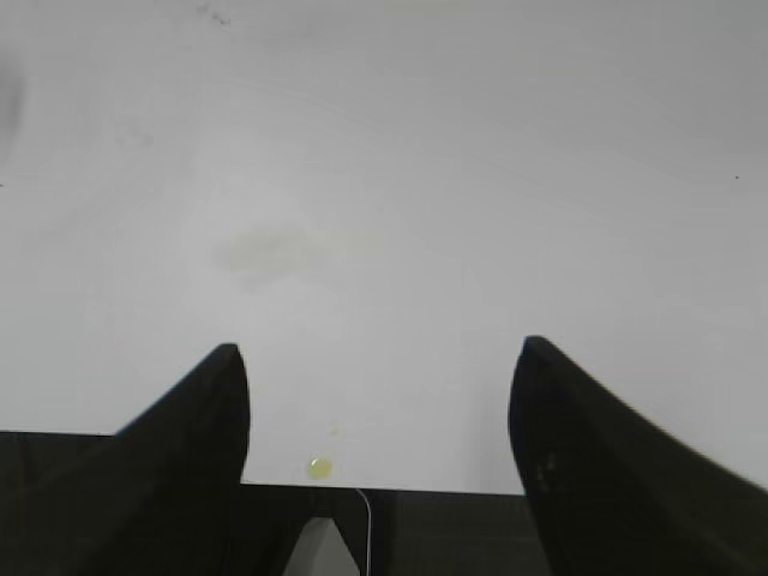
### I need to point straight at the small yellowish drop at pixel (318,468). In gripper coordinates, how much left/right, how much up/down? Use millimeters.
left: 35 mm / down: 183 mm

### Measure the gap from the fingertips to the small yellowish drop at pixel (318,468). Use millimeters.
254 mm

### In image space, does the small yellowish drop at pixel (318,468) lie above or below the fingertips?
below

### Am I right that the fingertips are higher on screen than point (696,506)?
yes

